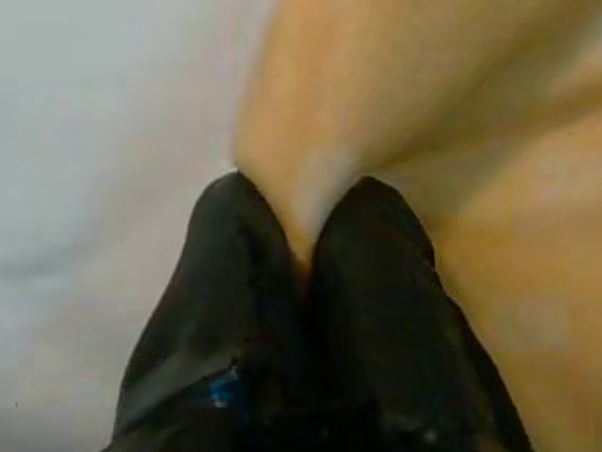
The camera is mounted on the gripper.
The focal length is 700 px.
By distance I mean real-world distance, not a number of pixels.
The distance separating pixel (372, 33) and pixel (487, 48) is roughly 0.6 inches.
Ranking pixel (487, 48) and pixel (64, 255) by depth, the farther comes out as pixel (64, 255).
The real-world distance between pixel (391, 143) and pixel (64, 255) is approximately 5.7 inches.
In this image, the depth of pixel (372, 33) is roughly 2.9 inches.
The scene depth at pixel (344, 220) is 2.9 inches.
